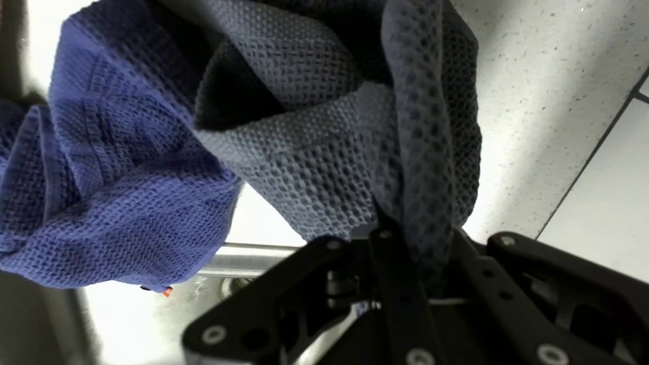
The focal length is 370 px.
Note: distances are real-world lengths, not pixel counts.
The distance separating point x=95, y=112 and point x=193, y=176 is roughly 0.086 metres.
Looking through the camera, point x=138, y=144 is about 0.258 metres away.
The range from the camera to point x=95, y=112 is 0.235 metres.
